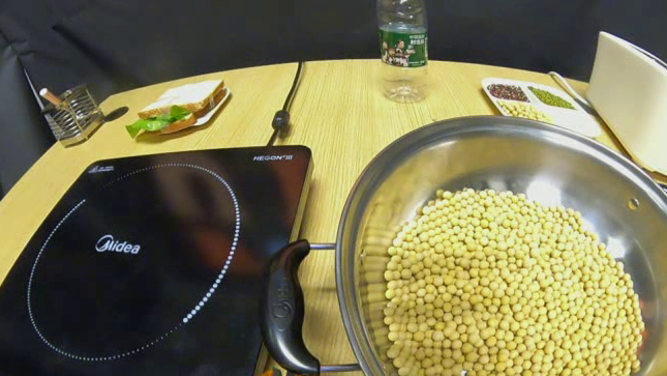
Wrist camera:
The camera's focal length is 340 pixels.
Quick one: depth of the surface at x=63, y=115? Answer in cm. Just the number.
41
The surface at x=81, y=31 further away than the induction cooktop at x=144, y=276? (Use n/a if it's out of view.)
Yep.
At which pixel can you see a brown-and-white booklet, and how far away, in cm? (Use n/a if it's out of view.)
n/a
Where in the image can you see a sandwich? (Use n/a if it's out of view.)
x=175, y=105
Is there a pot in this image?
Yep.
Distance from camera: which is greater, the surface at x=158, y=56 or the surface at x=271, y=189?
surface at x=158, y=56
